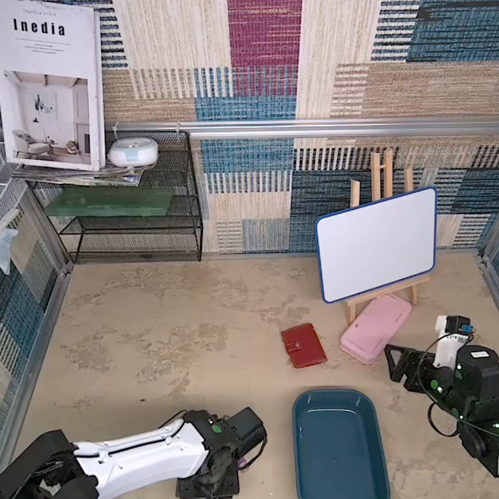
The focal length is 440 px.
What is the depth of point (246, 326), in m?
1.094
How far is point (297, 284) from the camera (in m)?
1.172
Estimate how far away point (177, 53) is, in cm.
84.7
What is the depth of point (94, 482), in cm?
45.4
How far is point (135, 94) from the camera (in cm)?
91.0
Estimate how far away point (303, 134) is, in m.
1.011
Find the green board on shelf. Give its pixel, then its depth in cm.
(68, 201), 101.8 cm
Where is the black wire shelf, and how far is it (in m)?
(174, 237), 1.216 m
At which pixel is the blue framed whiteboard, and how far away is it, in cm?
(386, 243), 95.4 cm
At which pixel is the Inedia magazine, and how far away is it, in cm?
(53, 114), 81.0 cm
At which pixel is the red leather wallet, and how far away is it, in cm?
(306, 348), 103.1 cm
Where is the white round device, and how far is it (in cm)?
(123, 152), 86.9 cm
